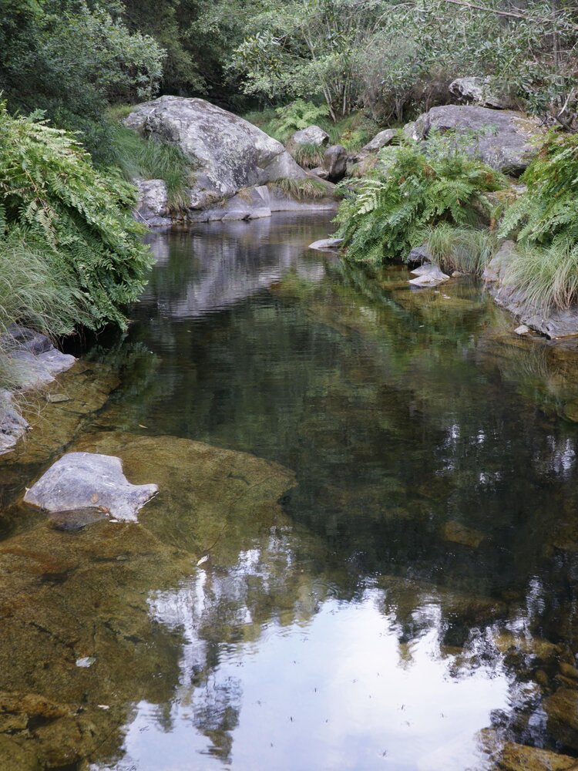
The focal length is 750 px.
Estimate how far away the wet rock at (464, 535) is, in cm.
385.0
